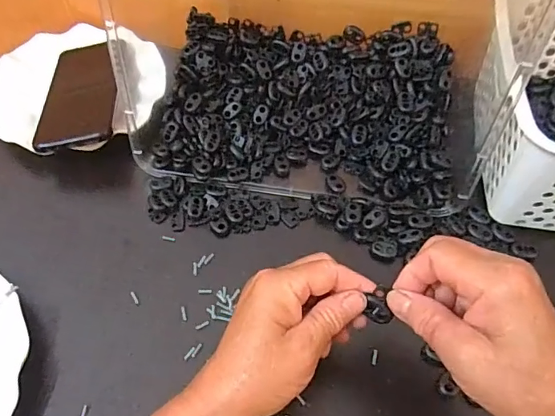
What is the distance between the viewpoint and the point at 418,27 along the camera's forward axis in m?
0.45

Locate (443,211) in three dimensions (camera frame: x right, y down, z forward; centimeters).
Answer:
(14.1, 0.3, 41.5)

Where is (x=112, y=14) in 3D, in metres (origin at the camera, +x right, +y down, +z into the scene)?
(-0.189, -0.221, 0.528)

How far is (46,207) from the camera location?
0.43 m

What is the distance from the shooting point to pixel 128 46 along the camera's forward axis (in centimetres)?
51.5

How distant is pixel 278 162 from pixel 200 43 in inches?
5.63

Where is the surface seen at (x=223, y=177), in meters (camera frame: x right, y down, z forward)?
(-0.050, -0.028, 0.431)

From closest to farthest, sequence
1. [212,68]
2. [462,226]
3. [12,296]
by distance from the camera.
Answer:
1. [12,296]
2. [462,226]
3. [212,68]

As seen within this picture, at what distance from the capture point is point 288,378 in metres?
0.25

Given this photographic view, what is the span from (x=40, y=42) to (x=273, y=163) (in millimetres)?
309

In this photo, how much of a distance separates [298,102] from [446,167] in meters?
0.15

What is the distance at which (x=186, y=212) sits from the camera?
0.41 m

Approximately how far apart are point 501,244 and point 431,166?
8.6 cm

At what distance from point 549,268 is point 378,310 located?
0.20m

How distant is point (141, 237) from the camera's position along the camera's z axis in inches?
16.09

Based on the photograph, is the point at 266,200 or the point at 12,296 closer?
the point at 12,296

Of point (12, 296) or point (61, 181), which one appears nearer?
point (12, 296)

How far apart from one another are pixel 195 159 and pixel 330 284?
8.01 inches

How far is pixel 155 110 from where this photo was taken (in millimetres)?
460

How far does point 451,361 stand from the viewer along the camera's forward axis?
24.1 centimetres

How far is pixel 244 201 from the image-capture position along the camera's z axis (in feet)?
1.39

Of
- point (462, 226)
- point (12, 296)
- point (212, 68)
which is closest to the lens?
point (12, 296)
